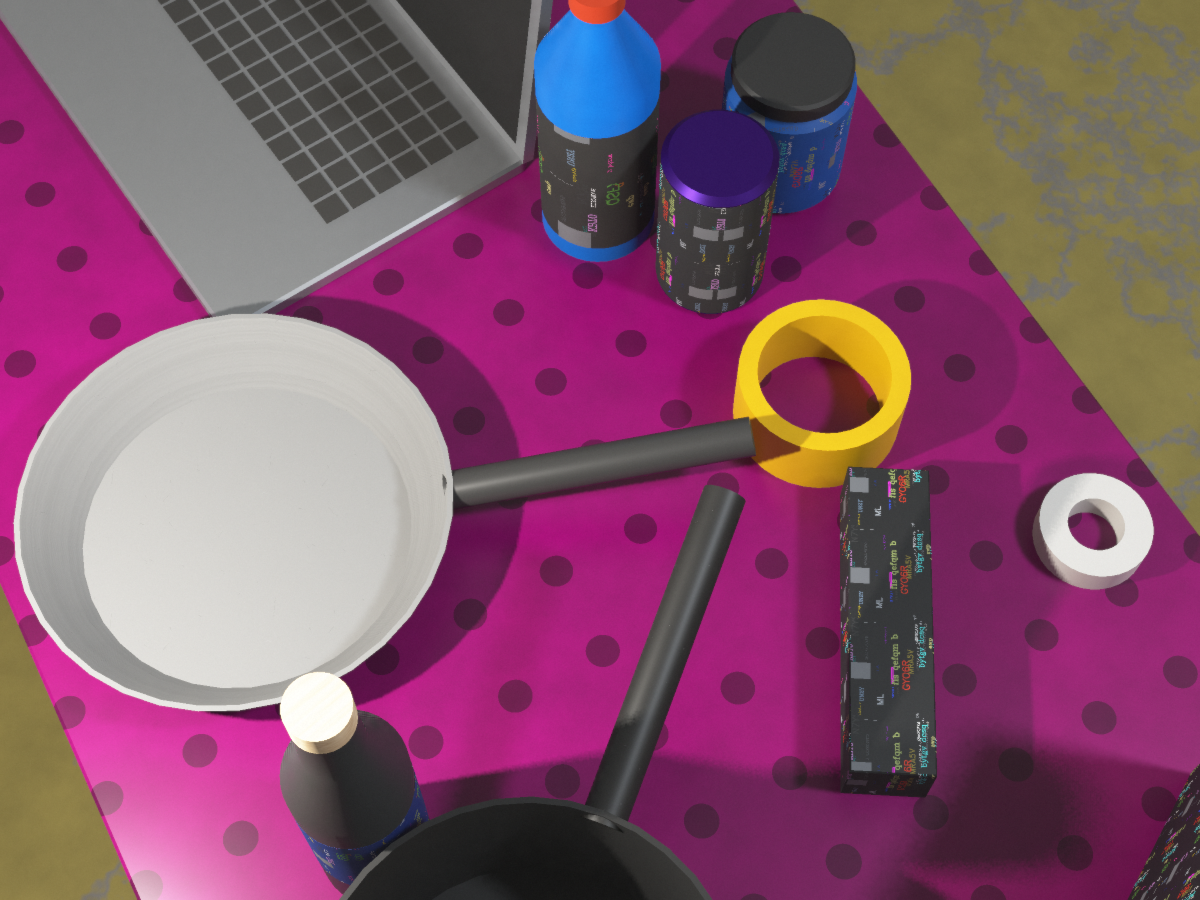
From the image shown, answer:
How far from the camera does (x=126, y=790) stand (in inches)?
38.61

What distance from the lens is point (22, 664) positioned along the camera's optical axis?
1864 mm

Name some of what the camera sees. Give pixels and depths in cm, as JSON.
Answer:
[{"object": "bottle", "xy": [345, 777], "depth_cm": 80.0}]

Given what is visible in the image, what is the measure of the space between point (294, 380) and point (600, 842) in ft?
1.136

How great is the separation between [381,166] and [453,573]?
27.5 centimetres

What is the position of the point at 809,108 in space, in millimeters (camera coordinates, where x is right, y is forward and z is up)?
(120, 1049, 195)

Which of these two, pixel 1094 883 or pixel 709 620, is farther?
pixel 709 620

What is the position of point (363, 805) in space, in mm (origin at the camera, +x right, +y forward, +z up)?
(-105, 818, -158)

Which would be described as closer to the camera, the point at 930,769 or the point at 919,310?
the point at 930,769

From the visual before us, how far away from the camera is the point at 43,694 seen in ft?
6.067

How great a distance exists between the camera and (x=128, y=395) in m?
1.059

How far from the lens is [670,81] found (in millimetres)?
1190

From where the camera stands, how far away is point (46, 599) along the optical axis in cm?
99.0

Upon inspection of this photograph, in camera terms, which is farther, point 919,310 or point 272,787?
point 919,310

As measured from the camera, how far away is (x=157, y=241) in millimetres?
1132

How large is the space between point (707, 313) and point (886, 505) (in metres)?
0.175

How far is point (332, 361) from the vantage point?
1.065 m

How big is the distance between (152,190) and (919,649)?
0.546 m
